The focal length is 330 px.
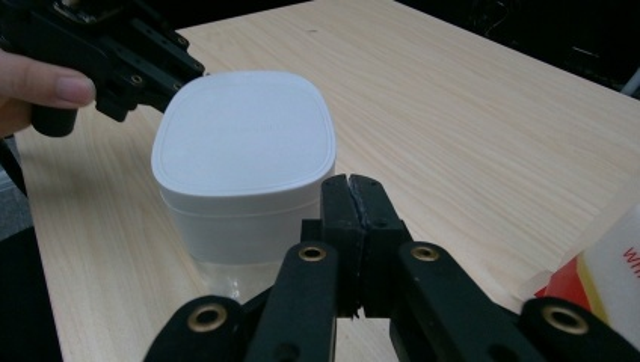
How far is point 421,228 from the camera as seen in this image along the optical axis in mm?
250

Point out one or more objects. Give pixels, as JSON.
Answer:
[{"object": "container", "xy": [246, 136]}]

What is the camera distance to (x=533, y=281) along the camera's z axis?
0.223 m

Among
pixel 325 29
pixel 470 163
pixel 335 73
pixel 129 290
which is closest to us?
pixel 129 290

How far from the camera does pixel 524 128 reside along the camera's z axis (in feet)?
1.133

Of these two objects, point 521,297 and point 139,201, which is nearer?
point 521,297

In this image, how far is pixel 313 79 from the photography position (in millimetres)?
396

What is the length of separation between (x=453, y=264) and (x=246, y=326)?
4.3 cm

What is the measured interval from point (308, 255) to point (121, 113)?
16.8 centimetres

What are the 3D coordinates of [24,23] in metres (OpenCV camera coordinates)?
(-0.137, -0.073, 0.152)

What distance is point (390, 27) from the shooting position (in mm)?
517

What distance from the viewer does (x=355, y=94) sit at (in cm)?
37.7

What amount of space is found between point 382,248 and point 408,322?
1.7 centimetres

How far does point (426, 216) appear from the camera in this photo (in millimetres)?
258

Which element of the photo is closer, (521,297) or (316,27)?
(521,297)

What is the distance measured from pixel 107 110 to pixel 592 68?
197.3 centimetres

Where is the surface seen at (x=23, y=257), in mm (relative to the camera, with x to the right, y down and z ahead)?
(-280, 73, 308)

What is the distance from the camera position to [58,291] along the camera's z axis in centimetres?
20.4
